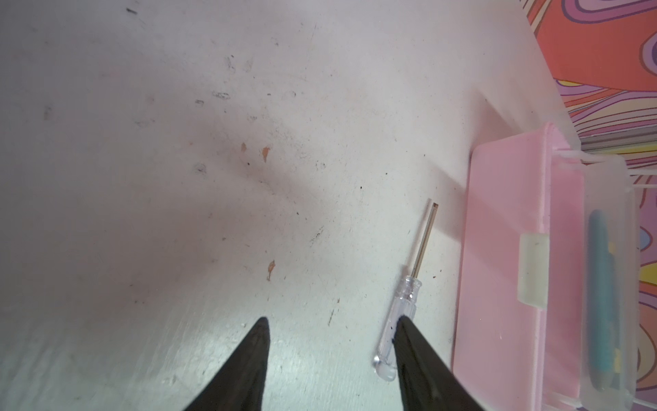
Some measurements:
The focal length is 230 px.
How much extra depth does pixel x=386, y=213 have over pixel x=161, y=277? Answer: 3.3 in
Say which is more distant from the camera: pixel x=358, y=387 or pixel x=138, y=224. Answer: Pixel x=358, y=387
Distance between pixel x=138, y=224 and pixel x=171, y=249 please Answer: 0.7 in
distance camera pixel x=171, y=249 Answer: 4.3 in
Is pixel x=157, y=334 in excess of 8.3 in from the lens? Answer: No
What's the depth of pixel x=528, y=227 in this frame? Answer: 8.1 in
